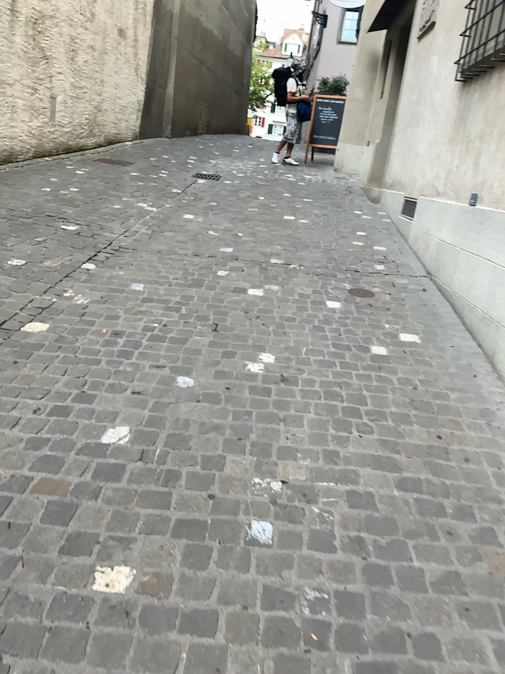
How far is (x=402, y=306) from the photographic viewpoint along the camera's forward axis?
3646mm

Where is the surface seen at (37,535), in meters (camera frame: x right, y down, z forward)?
(-0.61, 0.56, 1.63)

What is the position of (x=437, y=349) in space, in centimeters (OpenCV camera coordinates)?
(99, 7, 308)

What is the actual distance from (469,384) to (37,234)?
10.6 ft

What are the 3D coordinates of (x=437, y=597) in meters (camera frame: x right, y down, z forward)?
(0.50, 0.70, 1.55)

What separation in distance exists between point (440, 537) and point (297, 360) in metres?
1.21

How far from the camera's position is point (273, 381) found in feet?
8.55

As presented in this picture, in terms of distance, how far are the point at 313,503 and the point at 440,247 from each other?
9.22 ft

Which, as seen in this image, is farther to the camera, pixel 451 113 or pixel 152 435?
pixel 451 113

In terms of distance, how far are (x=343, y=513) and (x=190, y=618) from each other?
0.62 meters

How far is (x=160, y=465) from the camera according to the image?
1979 millimetres

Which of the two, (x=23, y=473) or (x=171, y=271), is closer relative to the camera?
(x=23, y=473)

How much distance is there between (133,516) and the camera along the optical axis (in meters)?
1.74

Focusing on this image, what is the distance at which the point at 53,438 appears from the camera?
2.07 meters

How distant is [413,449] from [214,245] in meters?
2.78

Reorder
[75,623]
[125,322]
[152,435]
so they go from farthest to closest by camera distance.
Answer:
[125,322]
[152,435]
[75,623]

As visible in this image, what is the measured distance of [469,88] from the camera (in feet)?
12.6

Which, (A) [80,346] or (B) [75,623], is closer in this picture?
(B) [75,623]

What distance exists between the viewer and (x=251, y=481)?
194 cm

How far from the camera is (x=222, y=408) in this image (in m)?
2.36

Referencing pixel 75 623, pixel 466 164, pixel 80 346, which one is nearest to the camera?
pixel 75 623

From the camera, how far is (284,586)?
154 cm

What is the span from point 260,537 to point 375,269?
305 centimetres
